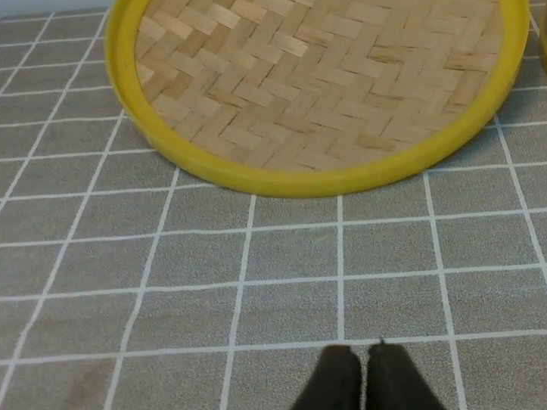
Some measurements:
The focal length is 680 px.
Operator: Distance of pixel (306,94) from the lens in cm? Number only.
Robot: 42.8
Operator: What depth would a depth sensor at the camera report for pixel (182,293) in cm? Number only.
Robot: 32.9
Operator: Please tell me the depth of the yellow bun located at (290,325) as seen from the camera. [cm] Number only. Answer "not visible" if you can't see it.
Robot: not visible
